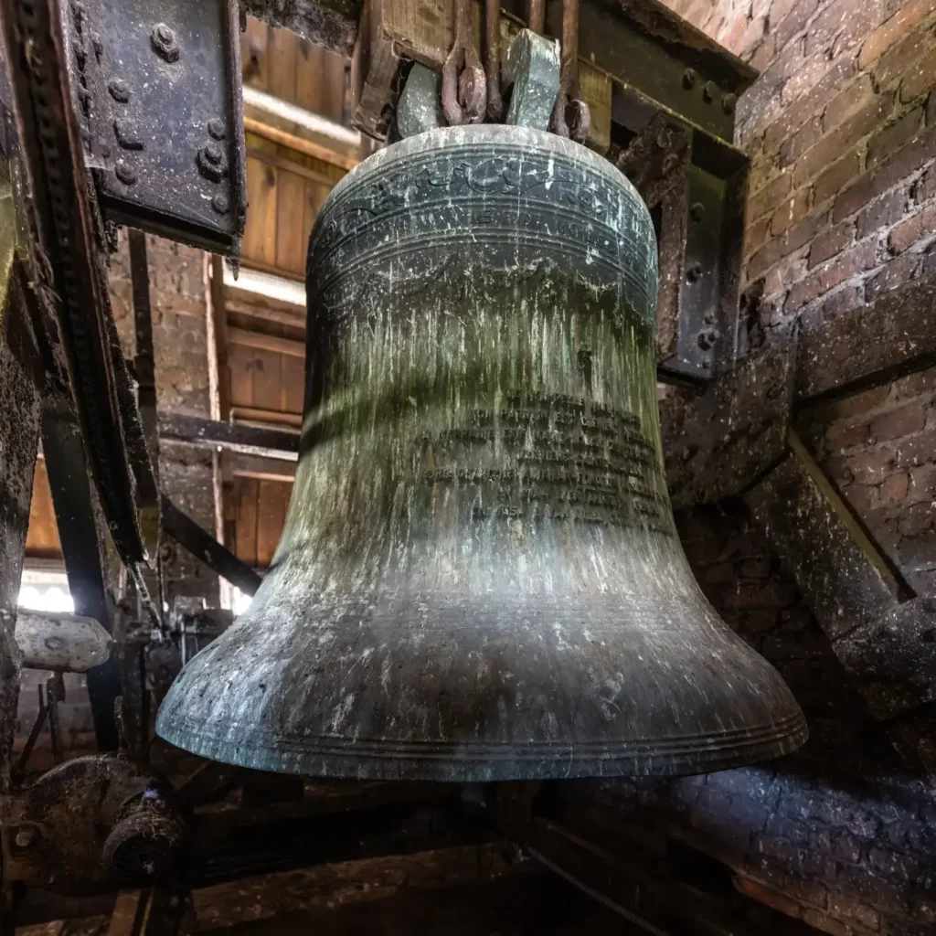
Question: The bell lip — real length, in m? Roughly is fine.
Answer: Approx. 1.3 m

